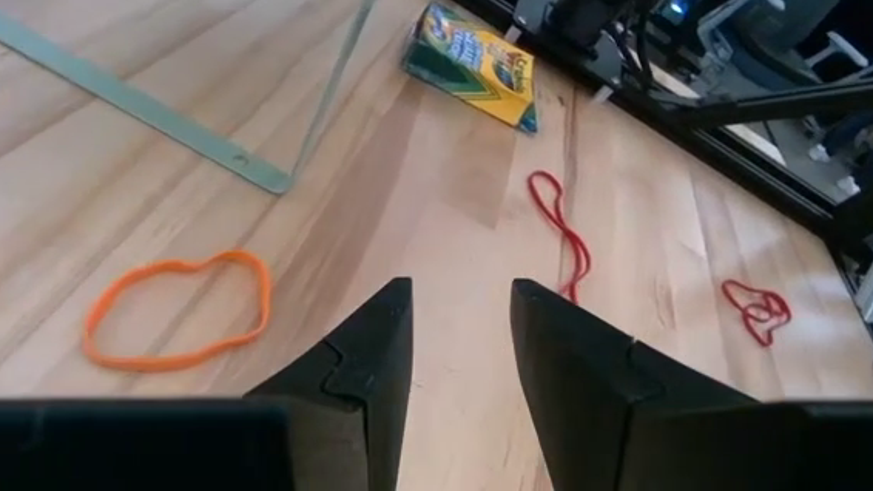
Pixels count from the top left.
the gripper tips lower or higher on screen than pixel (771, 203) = lower
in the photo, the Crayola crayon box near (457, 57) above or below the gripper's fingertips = above
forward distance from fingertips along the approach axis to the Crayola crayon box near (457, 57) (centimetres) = 29.2
